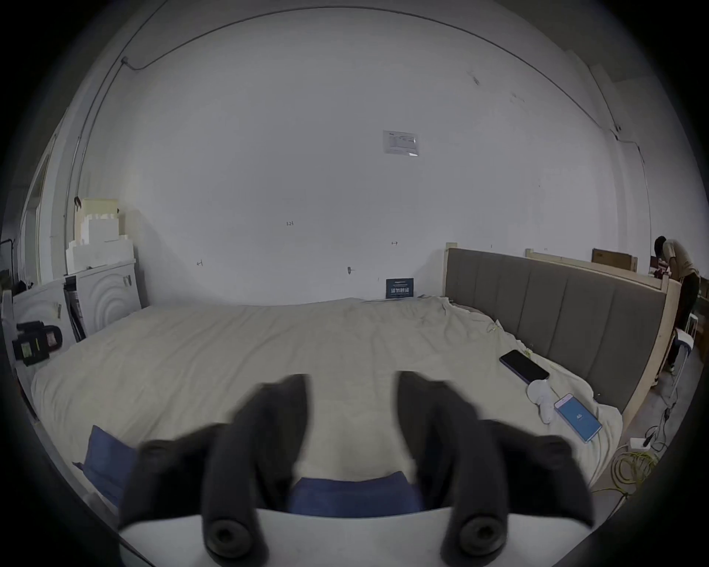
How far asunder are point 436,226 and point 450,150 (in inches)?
21.43

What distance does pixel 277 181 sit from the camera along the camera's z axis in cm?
108.1

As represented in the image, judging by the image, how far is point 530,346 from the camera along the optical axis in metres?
0.51

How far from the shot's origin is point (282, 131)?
1.01m

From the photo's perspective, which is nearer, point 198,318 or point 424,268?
point 198,318

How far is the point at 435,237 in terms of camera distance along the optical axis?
122.9 centimetres

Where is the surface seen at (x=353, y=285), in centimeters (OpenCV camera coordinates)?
(-0.5, 0.9, 124.7)

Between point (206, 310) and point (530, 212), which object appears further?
point (530, 212)

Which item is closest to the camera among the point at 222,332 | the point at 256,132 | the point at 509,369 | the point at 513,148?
the point at 509,369

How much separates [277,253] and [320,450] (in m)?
1.06

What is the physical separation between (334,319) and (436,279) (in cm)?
74.2

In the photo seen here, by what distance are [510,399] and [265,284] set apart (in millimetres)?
1268

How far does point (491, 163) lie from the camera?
114.5cm

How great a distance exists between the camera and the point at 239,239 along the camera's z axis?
3.699 ft

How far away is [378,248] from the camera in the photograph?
121.5cm

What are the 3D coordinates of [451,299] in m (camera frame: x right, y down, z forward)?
(0.545, 0.085, 1.097)

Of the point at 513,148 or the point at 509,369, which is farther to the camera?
the point at 513,148

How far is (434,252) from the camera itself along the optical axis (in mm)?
1248

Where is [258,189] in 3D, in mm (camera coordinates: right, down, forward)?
(-569, -559, 1079)

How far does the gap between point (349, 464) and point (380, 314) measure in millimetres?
724

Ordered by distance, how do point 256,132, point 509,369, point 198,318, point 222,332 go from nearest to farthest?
1. point 509,369
2. point 222,332
3. point 198,318
4. point 256,132

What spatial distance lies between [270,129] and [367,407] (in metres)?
1.47

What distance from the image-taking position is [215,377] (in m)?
0.47
